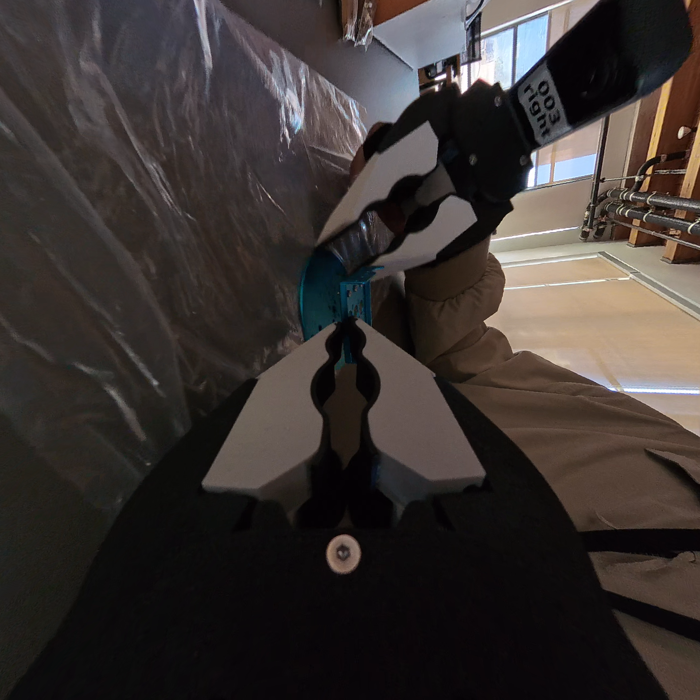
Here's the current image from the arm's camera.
### What's the distance to pixel (393, 267) from the camera position? [inches] A rough figure will do. Just the number.
7

### Give me the range from the camera to pixel (133, 83). [inches] A rough figure will do. Just the number.
3

### what is distance of pixel (432, 389) to the camera
[inches] A rough figure will do. Just the number.
4

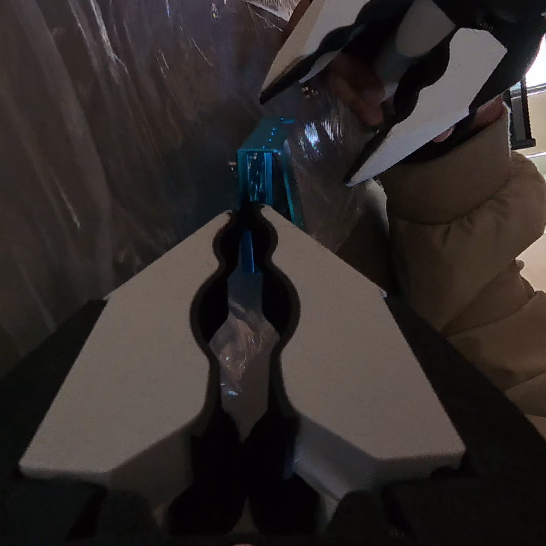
### What's the distance to pixel (340, 290) from the camera position? [inches] A rough figure will do. Just the number.
4

### Give me the range from the camera to pixel (135, 164). [inches] A rough figure will do. Just the number.
5

### what is distance of pixel (392, 71) to the camera
[inches] A rough figure will do. Just the number.
10

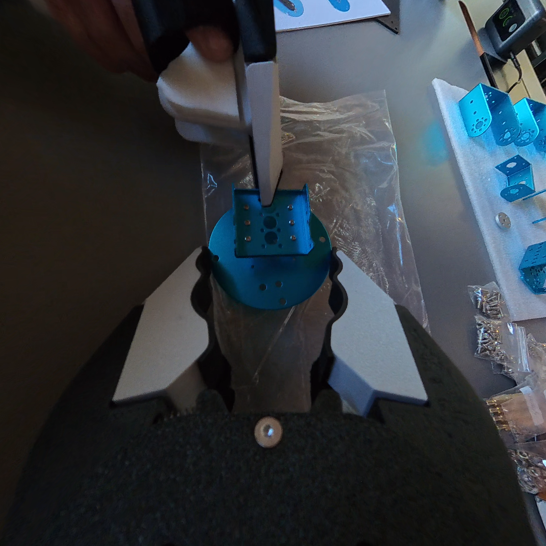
### What's the distance to pixel (59, 406) from the camera position? [inches] A rough figure will do. Just the number.
2

### Give me the range from the camera to pixel (469, 138). [inches] A rough figure will do. Just the number.
11

### what is distance of pixel (92, 20) to the camera
[inches] A rough figure will do. Just the number.
4

